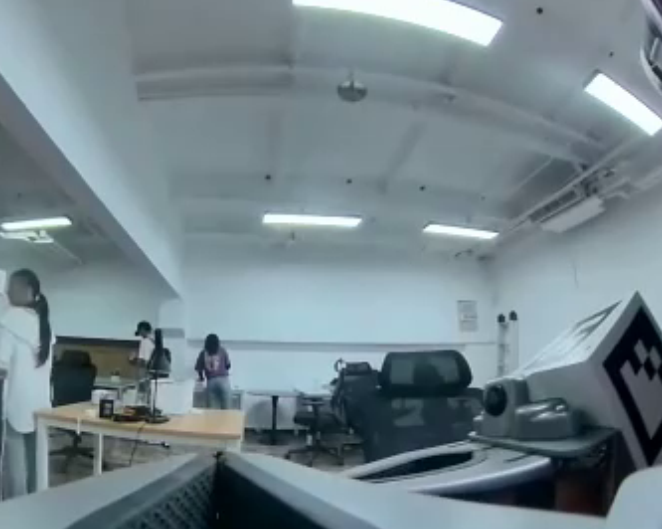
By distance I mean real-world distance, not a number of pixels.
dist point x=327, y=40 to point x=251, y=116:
1.07 m
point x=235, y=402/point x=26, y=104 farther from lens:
point x=235, y=402
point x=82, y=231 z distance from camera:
3.81 m
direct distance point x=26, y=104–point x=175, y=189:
3.02 m
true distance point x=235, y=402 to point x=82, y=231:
3.84 m
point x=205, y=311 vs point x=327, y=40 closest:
point x=327, y=40
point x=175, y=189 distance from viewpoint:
3.74 m
